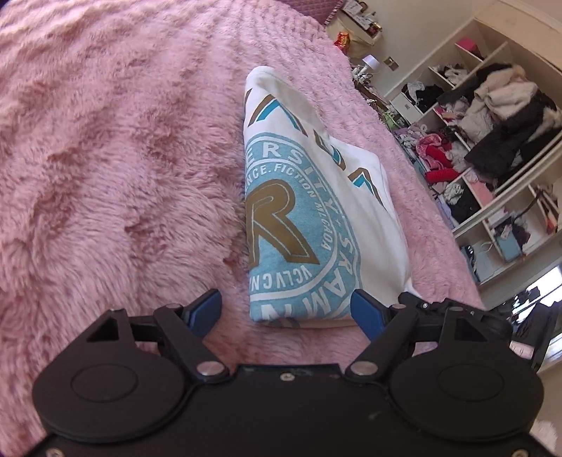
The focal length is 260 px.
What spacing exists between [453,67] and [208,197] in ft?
10.21

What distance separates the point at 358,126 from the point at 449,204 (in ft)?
5.66

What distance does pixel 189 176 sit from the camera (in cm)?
18.8

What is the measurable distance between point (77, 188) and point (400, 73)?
2869 millimetres

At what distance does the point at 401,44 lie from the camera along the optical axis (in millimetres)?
1868

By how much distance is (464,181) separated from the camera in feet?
5.72

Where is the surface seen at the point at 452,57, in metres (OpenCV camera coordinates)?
(1.759, -1.832, 1.941)

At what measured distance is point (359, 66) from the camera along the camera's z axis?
137.6 centimetres

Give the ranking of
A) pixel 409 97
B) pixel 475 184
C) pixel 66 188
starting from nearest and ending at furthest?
pixel 66 188 < pixel 475 184 < pixel 409 97

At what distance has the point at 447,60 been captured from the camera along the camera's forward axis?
1.97 m

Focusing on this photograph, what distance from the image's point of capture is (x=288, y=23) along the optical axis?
1141mm

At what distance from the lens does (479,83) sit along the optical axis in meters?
1.62

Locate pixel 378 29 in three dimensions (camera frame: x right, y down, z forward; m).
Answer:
(0.754, -1.683, 1.638)

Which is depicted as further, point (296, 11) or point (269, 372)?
point (296, 11)

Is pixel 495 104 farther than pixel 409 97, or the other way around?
pixel 409 97

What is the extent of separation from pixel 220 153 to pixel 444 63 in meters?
3.00

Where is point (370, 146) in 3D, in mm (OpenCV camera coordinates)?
(159, -161, 478)

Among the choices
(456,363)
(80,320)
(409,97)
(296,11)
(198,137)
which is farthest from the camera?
(409,97)

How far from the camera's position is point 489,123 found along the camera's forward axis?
1.58 metres

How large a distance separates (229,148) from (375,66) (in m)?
1.57

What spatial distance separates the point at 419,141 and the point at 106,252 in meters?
2.50

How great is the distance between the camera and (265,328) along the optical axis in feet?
0.52

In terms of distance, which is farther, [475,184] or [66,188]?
[475,184]
